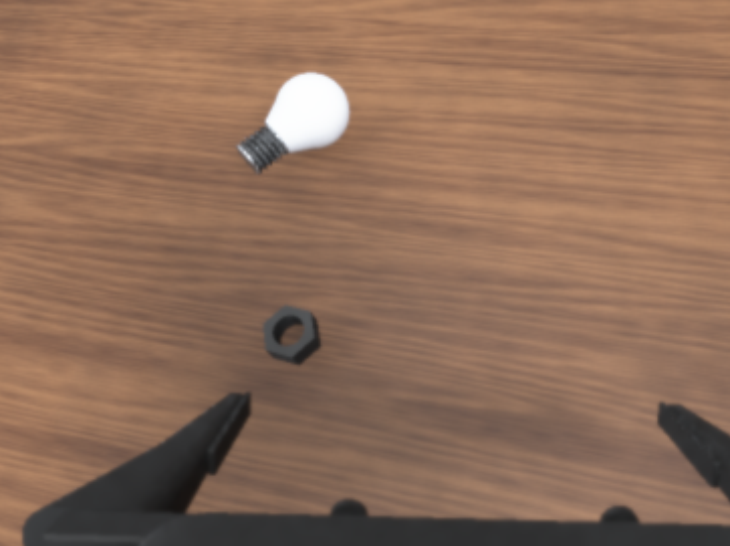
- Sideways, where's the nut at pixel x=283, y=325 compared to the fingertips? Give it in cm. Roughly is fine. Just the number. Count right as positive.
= -5
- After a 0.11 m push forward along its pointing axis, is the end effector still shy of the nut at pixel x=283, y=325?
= No
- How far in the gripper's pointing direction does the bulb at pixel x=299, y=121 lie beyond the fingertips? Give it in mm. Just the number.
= 104
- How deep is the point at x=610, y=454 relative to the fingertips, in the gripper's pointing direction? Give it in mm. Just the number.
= 39
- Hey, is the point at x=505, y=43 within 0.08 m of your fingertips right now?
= No
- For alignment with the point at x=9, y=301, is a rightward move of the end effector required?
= No
